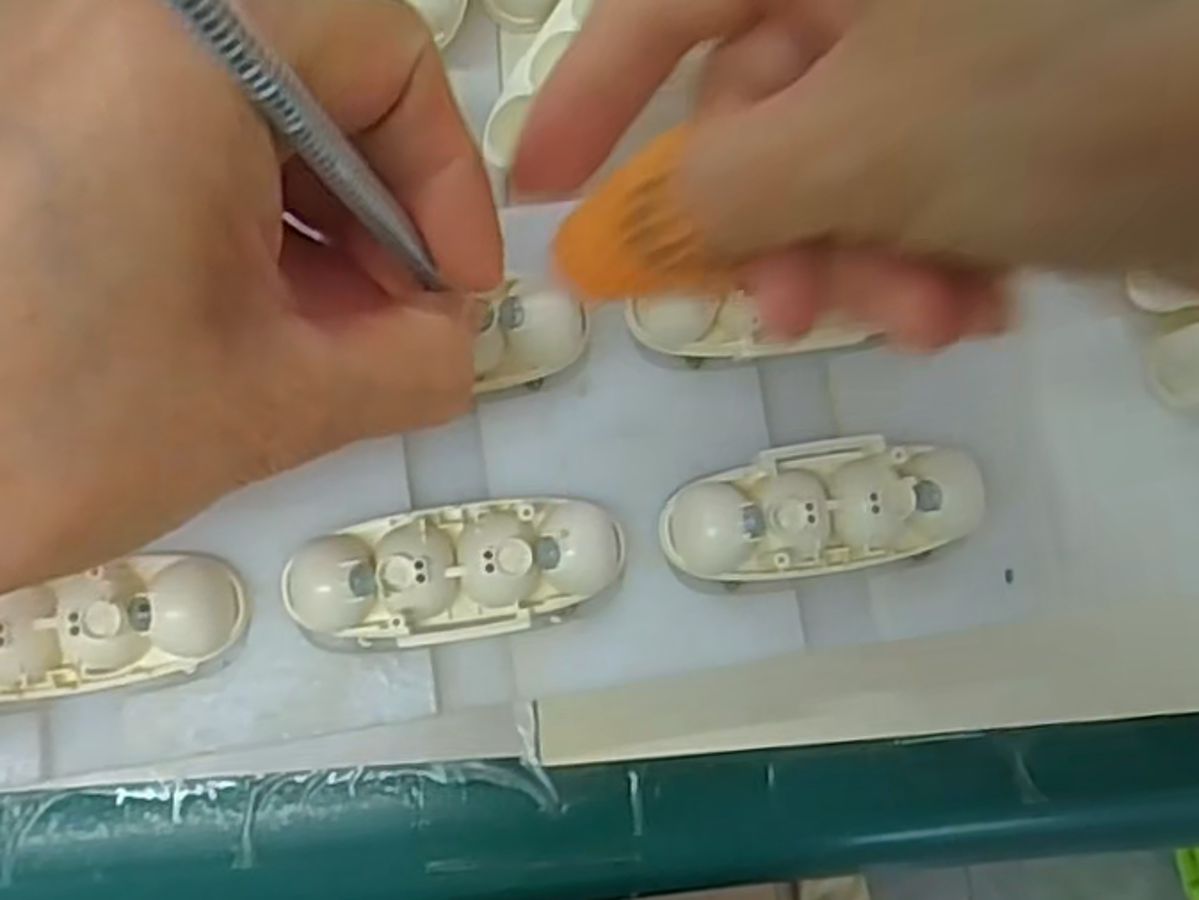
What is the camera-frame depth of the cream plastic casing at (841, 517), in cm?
21.1
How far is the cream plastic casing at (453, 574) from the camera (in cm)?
20.4
